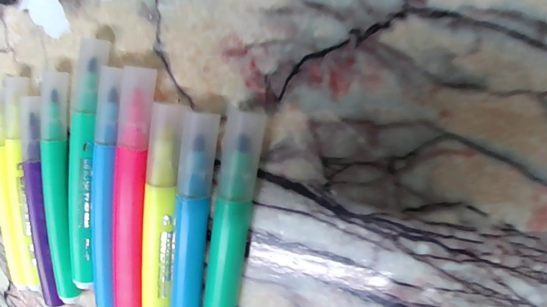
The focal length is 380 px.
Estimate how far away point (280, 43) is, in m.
0.153
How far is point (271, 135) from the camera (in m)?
0.156
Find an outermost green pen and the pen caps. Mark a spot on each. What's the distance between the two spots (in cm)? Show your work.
Outermost green pen: at (228, 234), depth ~ 15.3 cm
Pen caps: at (137, 94), depth ~ 15.2 cm
Difference in the image plane ~ 7.0 cm
Depth difference = 15.3 - 15.2 = 0.1 cm
Total distance = sqrt(difference in the image plane**2 + depth difference**2) = sqrt(7.0**2 + 0.1**2) = 7.0 cm
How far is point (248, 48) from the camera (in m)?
0.155
